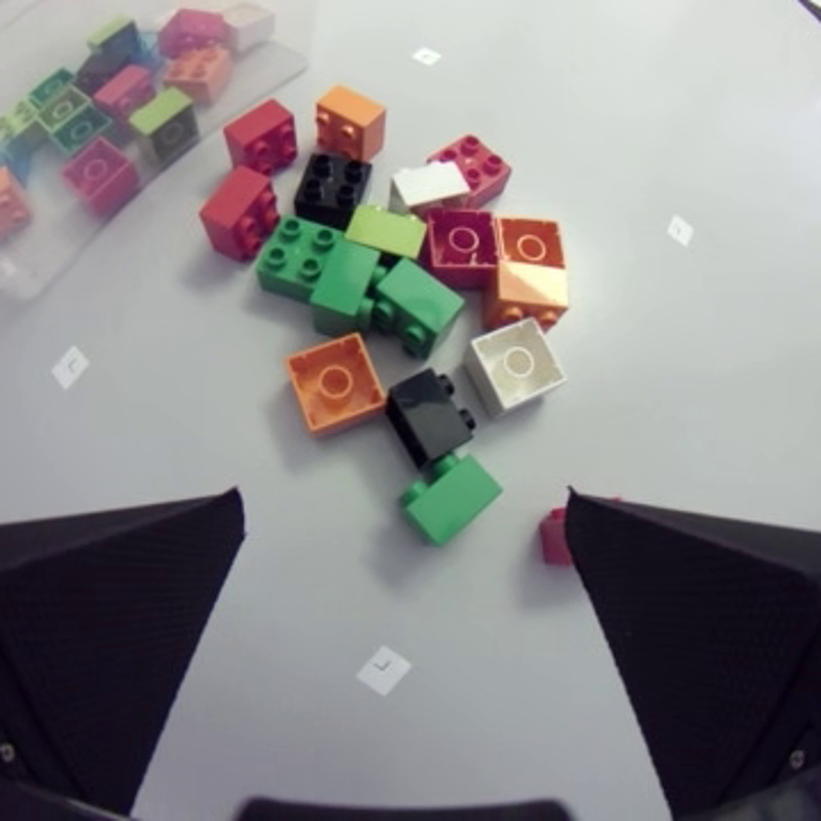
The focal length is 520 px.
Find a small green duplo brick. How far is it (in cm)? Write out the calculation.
Pixel: (391, 231)
Edge pixels: (349, 221), (422, 240)
Size in the image = √((422 - 349)² + (240 - 221)²) = 75 px
Real size ≈ 3.2 cm
Distance = focal length × real size / size in the image = 520 × 3.2 / 75 = 22.2 cm
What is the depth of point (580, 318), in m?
0.244
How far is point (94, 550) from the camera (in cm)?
5.3
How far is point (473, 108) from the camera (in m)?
0.282
